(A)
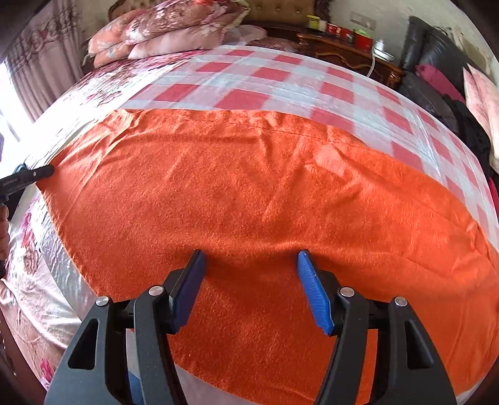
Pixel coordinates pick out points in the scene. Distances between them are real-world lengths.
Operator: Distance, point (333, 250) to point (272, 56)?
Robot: Estimated: 0.401 metres.
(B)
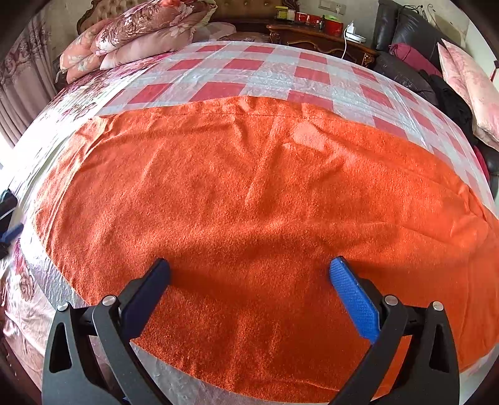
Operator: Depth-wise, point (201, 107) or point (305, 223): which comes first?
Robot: Pretty sure it's point (305, 223).
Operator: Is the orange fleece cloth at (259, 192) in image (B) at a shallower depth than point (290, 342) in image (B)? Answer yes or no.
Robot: No.
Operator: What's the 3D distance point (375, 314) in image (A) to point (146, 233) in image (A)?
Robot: Best guess: 0.151 metres.
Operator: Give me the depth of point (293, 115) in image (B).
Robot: Around 0.157 metres.
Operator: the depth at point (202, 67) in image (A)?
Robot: Around 0.287 metres.
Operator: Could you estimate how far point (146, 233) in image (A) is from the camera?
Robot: 0.129 metres from the camera.
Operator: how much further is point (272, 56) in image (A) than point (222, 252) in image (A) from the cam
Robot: The gap is 0.196 metres.
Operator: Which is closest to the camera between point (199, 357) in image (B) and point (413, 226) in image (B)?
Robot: Point (199, 357) in image (B) is the nearer one.
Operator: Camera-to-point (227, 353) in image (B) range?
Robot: Point (227, 353) in image (B) sits about 0.083 metres away.
